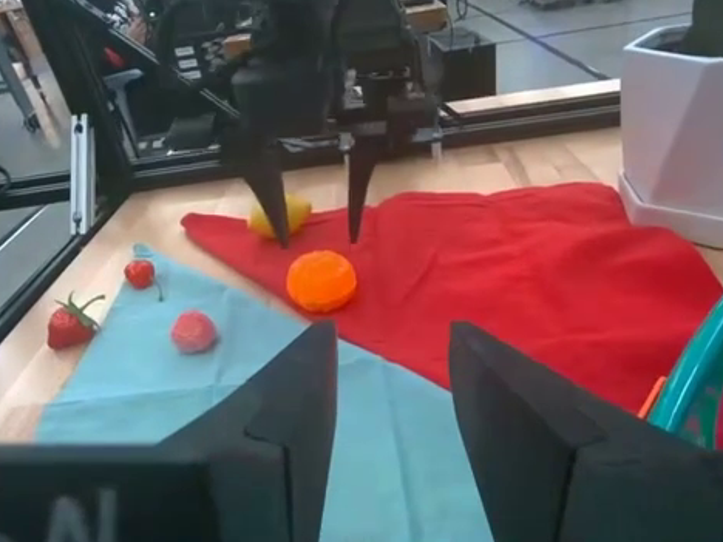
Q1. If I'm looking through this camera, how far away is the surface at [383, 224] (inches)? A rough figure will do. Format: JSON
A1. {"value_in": 18}

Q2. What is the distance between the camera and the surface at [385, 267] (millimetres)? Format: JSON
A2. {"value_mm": 415}

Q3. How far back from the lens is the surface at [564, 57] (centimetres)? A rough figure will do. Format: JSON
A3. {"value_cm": 371}

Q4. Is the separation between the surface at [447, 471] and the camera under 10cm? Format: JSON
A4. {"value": false}

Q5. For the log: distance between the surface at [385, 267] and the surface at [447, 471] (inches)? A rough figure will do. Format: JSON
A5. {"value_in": 8}

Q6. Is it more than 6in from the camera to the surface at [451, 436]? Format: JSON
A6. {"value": true}

